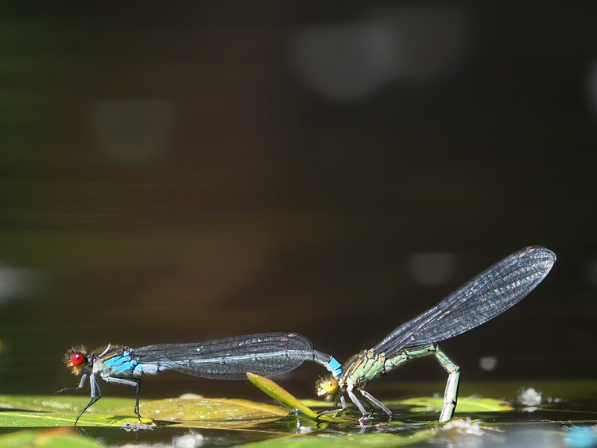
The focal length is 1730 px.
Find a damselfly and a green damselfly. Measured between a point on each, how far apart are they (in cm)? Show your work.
Damselfly: pixel (195, 360), depth ≈ 20.6 cm
Green damselfly: pixel (442, 327), depth ≈ 21.5 cm
Offset in the image plane ≈ 3.0 cm
Depth offset = 21.5 − 20.6 = 0.9 cm
Total distance = √(offset in the image plane² + depth offset²) = √(3.0² + 0.9²) = 3.1 cm
